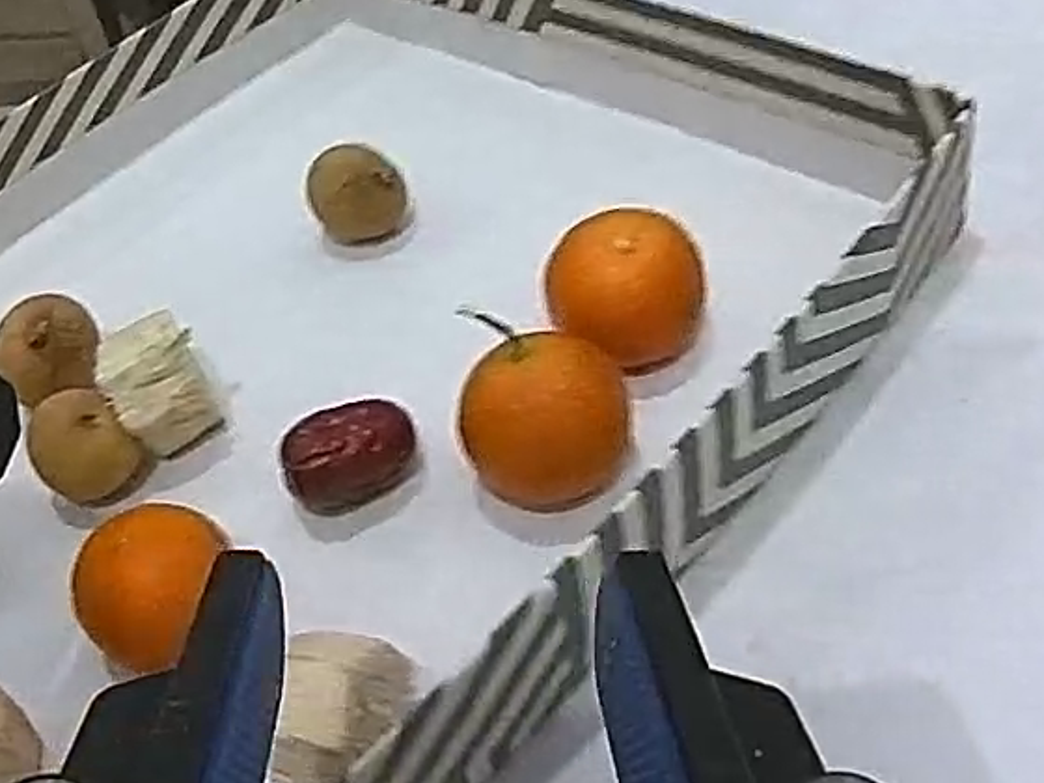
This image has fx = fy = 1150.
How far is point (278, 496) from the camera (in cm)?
23.6
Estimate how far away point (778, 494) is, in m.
0.210
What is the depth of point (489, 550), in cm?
21.4
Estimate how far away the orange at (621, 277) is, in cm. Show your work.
True span ≈ 3.3 cm
Endpoints: (560, 239), (699, 325)
Apparent span = √((699 - 560)² + (325 - 239)²) = 163 px
Distance from the camera = focal length × true span / apparent span = 1150 × 3.3 / 163 = 23.3 cm
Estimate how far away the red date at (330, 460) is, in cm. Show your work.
True span ≈ 2.7 cm
Endpoints: (283, 477), (414, 433)
Apparent span = √((414 - 283)² + (477 - 433)²) = 138 px
Distance from the camera = focal length × true span / apparent span = 1150 × 2.7 / 138 = 22.5 cm
